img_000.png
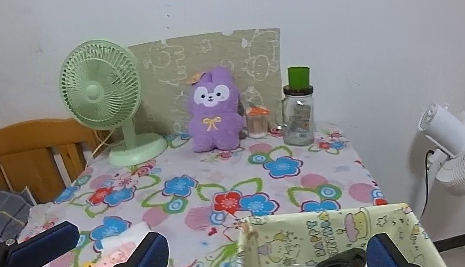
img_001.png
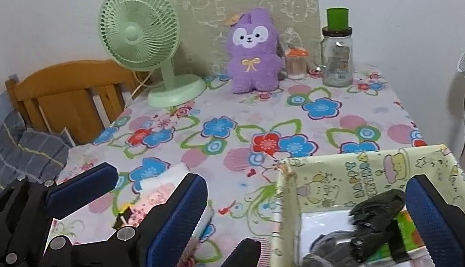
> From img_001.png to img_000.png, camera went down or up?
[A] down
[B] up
[B] up
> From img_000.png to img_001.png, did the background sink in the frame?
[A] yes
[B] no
[B] no
